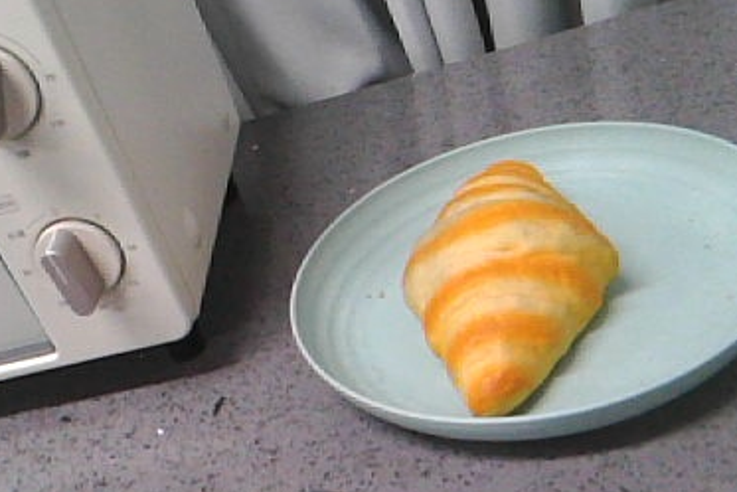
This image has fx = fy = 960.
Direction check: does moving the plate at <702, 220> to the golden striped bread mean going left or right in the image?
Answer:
left
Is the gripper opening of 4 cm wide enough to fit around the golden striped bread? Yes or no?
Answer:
no
